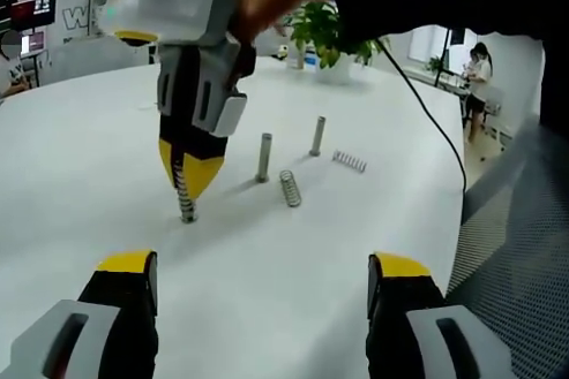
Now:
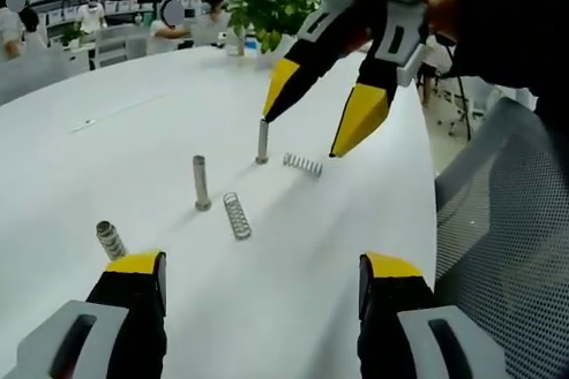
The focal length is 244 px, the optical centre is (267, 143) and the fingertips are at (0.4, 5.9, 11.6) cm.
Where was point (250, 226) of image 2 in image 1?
[301, 199]
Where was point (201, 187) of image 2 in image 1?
[264, 160]
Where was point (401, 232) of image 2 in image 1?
[426, 231]
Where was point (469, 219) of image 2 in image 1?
[491, 229]
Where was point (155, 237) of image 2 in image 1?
[218, 199]
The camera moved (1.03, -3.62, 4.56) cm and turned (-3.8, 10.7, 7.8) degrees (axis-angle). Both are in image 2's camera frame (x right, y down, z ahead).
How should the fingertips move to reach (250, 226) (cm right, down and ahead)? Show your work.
In image 1: (301, 199)
Lens distortion: small
Corrected for the turn = (301, 199) rotated by (3.8, -10.7, -7.8) degrees = (261, 180)
Disparity in y = 180 - 226 = -46 px
Pixels from centre = 180 - 143 = 37 px
Depth = (focal length · move down - pixels from centre · move ahead) / disparity = (244 · (-3.62) - 37 · 4.56) / (-46) = (-883.28 - 168.72) / (-46) = -1052 / (-46) = 22.9 cm
Right of the camera ≈ -1.7 cm
Down from the camera ≈ 8.1 cm
Offset = (right, down, depth) - fingertips = (-1.7, 8.1, 22.9) - (0.4, 5.9, 11.6) = (-2.1, 2.2, 11.3) cm
Is that point where the fingertips would close? no
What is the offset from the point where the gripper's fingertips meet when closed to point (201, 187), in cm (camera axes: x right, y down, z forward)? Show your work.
In image 1: (264, 160)
Lens distortion: small
Corrected for the turn = (264, 160) rotated by (3.8, -10.7, -7.8) degrees = (219, 147)
Disparity in y = 147 - 187 = -40 px
Pixels from centre = 147 - 143 = 4 px
Depth = (focal length · move down - pixels from centre · move ahead) / disparity = (244 · (-3.62) - 4 · 4.56) / (-40) = (-883.28 - 18.24) / (-40) = -901.52 / (-40) = 22.5 cm
Right of the camera ≈ -6.3 cm
Down from the camera ≈ 4.2 cm
Offset = (right, down, depth) - fingertips = (-6.3, 4.2, 22.5) - (0.4, 5.9, 11.6) = (-6.7, -1.7, 10.9) cm
Is that point where the fingertips would close? no
